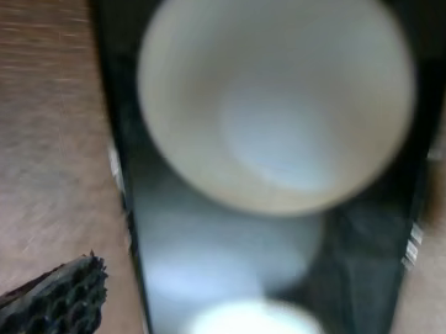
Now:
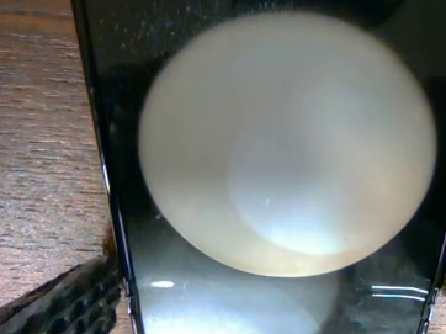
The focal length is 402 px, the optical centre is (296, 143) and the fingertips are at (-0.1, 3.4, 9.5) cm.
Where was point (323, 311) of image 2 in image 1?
[310, 248]
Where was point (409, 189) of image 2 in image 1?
[391, 135]
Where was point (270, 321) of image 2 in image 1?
[260, 257]
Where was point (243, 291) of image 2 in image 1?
[234, 228]
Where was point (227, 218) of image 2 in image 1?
[220, 154]
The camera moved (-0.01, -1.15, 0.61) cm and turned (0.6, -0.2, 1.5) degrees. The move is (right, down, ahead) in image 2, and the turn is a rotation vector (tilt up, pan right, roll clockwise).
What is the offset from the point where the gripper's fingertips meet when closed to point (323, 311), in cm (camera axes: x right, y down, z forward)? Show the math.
In image 1: (310, 248)
Lens distortion: small
Without the rotation = (310, 248) rotated by (-0.6, 0.2, -1.5) degrees = (314, 252)
Disparity in y = 252 - 311 = -59 px
Pixels from centre = 252 - 143 = 109 px
Depth = (focal length * move down - pixels from centre * move ahead) / disparity = (402 * (-1.15) - 109 * 0.61) / (-59) = (-462.3 - 66.49) / (-59) = -528.79 / (-59) = 9.0 cm
Right of the camera = (x - centre x) * depth / focal length = (323 - 296) * 9.0 / 402 = 0.6 cm
Down from the camera = (y - centre y) * depth / focal length = (311 - 143) * 9.0 / 402 = 3.8 cm
Offset = (right, down, depth) - fingertips = (0.6, 3.8, 9.0) - (-0.1, 3.4, 9.5) = (0.7, 0.4, -0.5) cm
Between the fingers? yes
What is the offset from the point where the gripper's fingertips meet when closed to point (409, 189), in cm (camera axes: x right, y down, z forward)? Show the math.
In image 1: (391, 135)
Lens distortion: small
Without the rotation = (391, 135) rotated by (-0.6, 0.2, -1.5) degrees = (392, 137)
Disparity in y = 137 - 189 = -52 px
Pixels from centre = 137 - 143 = -6 px
Depth = (focal length * move down - pixels from centre * move ahead) / disparity = (402 * (-1.15) - (-6) * 0.61) / (-52) = (-462.3 - (-3.66)) / (-52) = -458.64 / (-52) = 8.8 cm
Right of the camera = (x - centre x) * depth / focal length = (409 - 296) * 8.8 / 402 = 2.5 cm
Down from the camera = (y - centre y) * depth / focal length = (189 - 143) * 8.8 / 402 = 1.0 cm
Offset = (right, down, depth) - fingertips = (2.5, 1.0, 8.8) - (-0.1, 3.4, 9.5) = (2.6, -2.4, -0.7) cm
Between the fingers? no
